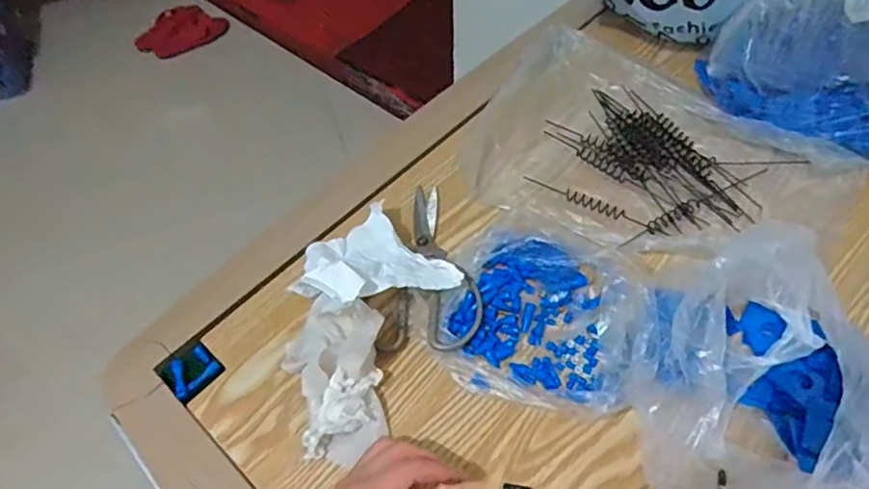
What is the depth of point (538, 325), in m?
0.486
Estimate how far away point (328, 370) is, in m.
0.431
